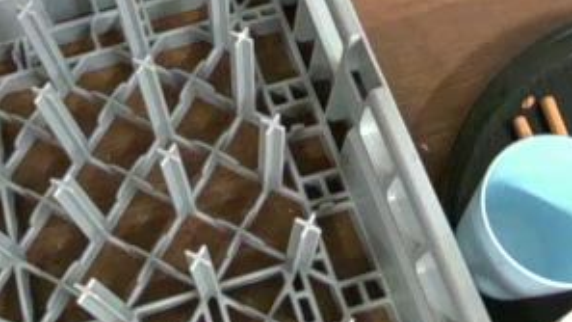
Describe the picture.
A grey plastic rack with upright prongs sits on a brown wooden surface beside a round black item holding a light blue cup and small orange-brown pieces.

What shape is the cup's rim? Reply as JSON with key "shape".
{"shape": "round"}

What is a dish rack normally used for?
It holds dishes upright while they are washed or dried.

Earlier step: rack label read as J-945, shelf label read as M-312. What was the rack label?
It was J-945.

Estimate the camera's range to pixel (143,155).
39.1 centimetres

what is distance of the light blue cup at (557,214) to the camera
35.0 centimetres

